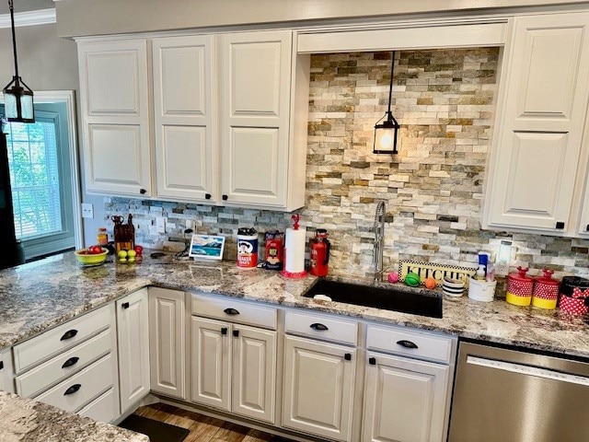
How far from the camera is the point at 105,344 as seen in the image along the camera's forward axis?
224 centimetres

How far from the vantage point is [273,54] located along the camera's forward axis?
2324 mm

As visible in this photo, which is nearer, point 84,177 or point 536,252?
point 536,252

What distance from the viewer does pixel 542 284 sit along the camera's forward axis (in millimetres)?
2172

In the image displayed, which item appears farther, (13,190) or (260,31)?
(13,190)

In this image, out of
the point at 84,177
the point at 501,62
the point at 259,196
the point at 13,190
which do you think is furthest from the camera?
the point at 13,190

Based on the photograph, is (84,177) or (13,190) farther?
(13,190)

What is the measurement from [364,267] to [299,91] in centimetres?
117

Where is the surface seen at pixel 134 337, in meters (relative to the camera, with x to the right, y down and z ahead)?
(-0.96, 0.70, 2.45)

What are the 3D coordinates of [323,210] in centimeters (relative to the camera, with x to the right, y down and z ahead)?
(19, -7, 270)

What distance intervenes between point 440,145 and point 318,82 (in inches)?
33.5

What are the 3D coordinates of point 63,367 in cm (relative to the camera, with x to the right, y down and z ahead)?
(-113, 72, 200)

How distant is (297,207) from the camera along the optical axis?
8.57 feet

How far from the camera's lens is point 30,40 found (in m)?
3.26

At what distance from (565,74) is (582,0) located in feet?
1.00

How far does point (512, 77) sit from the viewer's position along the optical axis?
196cm

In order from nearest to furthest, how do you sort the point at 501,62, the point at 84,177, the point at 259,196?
the point at 501,62, the point at 259,196, the point at 84,177

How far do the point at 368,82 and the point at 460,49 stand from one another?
53cm

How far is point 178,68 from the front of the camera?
2.53m

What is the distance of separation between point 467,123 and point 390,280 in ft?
3.36

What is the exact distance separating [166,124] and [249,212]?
794mm

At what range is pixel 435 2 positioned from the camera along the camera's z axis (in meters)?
1.98

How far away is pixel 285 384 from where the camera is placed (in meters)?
2.31
